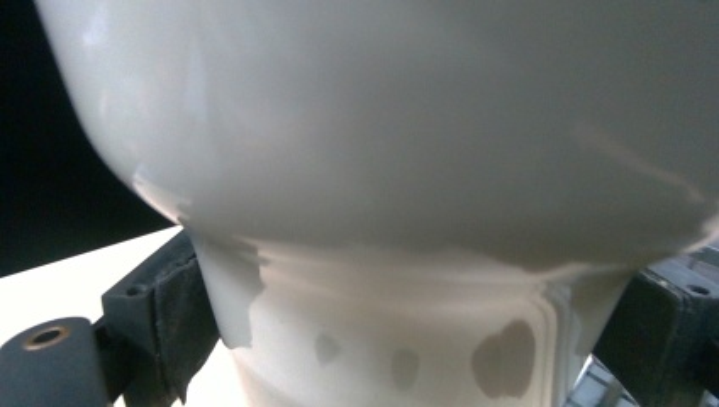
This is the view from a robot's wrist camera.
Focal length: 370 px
Can you tell how far the spot at (663, 324) is from the camera? 64 mm
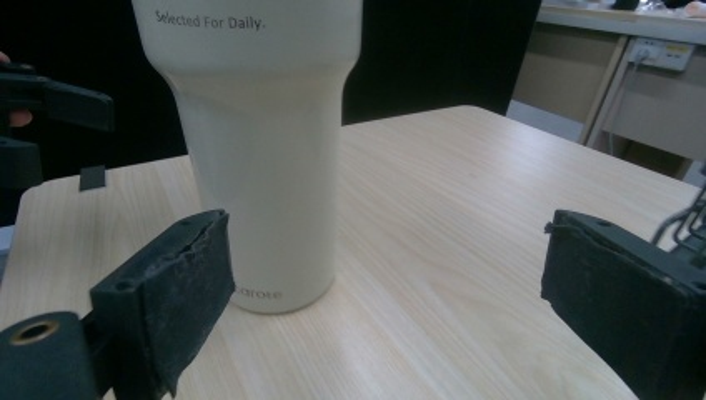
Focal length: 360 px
Can you tell how far the spot at (247, 292) is from the camera? 210 mm
